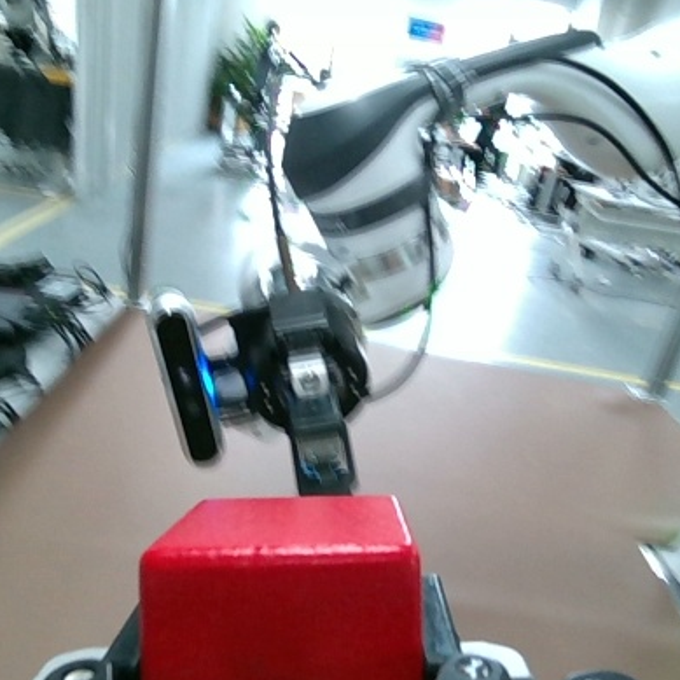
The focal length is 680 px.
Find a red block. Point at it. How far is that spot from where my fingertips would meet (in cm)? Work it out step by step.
Where the fingertips would meet: pixel (296, 611), depth ≈ 16.4 cm
Red block: pixel (282, 605), depth ≈ 11.7 cm
Ahead = object depth − fingertip depth = 11.7 − 16.4 = -4.7 cm
Right of the fingertips ≈ 0.0 cm
Down from the fingertips ≈ -1.9 cm
Total distance = √(ahead² + right² + down²) = √((-4.7)² + 0.0² + (-1.9)²) = 5.1 cm
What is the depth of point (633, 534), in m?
1.03
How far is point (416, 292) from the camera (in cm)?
54.7
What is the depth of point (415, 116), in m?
0.49
